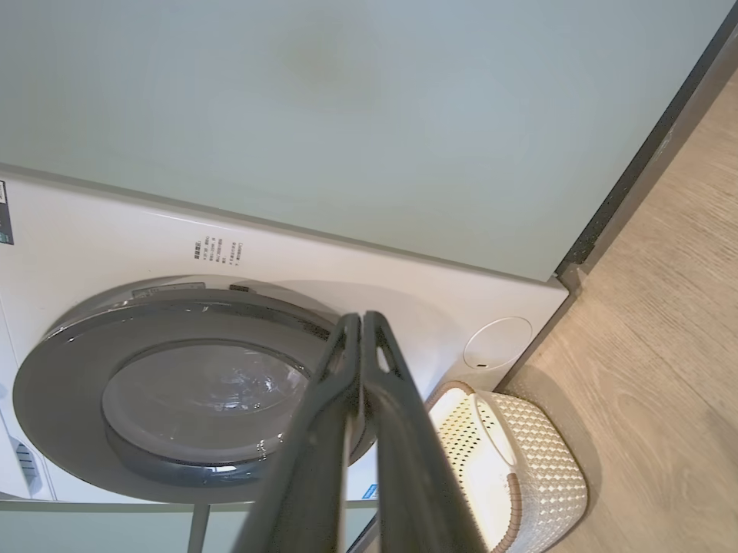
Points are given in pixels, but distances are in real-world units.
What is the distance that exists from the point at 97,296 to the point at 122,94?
0.21 m

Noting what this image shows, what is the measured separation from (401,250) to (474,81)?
185 mm

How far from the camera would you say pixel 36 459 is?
521mm

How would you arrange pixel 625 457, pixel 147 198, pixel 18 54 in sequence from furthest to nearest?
pixel 625 457
pixel 147 198
pixel 18 54

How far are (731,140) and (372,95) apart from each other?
1.334ft

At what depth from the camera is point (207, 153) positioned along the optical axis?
0.32 m

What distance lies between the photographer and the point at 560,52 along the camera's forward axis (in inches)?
13.21

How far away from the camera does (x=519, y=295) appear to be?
505 millimetres

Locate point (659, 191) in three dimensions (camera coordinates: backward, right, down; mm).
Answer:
(-465, 367, -108)

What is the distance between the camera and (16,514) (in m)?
0.59

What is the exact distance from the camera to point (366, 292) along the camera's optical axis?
450mm

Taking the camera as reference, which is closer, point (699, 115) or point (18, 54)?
point (18, 54)

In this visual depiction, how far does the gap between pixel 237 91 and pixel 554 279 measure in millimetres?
457

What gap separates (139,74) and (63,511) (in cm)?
74.4

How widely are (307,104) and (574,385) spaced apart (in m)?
0.50

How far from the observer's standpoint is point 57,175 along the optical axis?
0.31m

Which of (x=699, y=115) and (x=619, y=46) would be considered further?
(x=699, y=115)

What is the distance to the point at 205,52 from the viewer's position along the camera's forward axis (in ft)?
0.93

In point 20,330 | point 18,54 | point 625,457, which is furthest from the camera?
point 625,457

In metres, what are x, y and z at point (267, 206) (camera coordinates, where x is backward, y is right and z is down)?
(-0.364, -0.099, -0.068)

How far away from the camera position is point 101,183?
31.9cm

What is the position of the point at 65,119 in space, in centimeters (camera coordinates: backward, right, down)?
(-28.5, -24.2, -12.6)

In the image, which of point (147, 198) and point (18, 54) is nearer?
point (18, 54)
